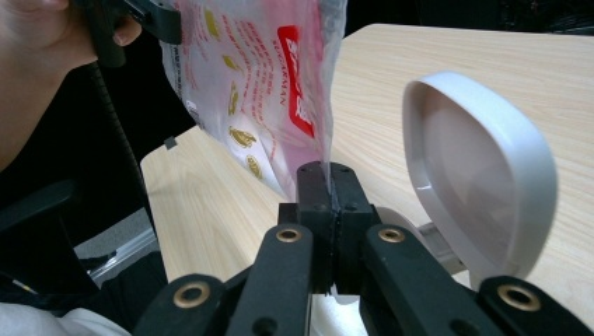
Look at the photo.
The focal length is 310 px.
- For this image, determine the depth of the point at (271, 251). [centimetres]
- About 6.5 centimetres.
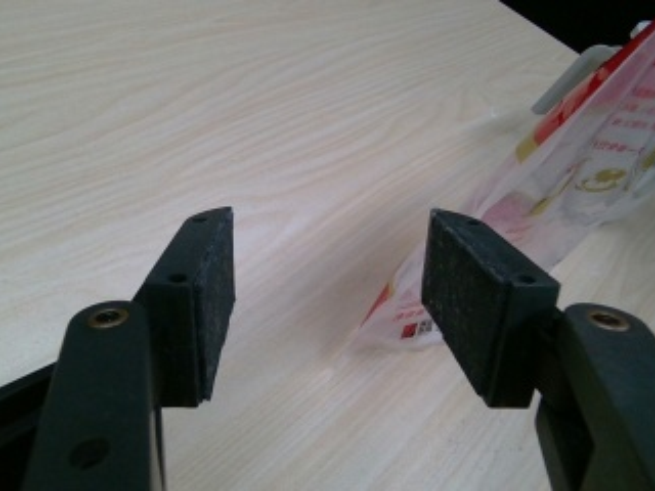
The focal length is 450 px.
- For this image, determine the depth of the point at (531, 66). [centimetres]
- About 50.1 centimetres.
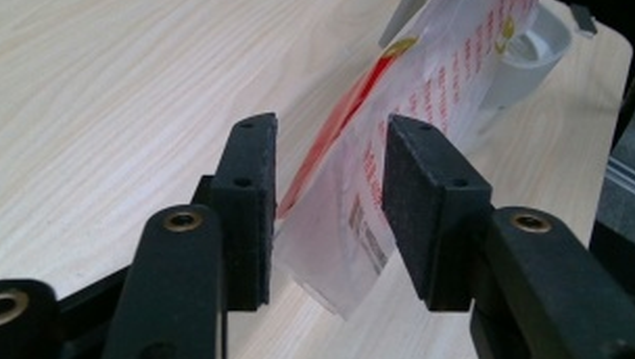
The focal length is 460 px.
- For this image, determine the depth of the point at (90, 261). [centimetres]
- About 24.6 centimetres.
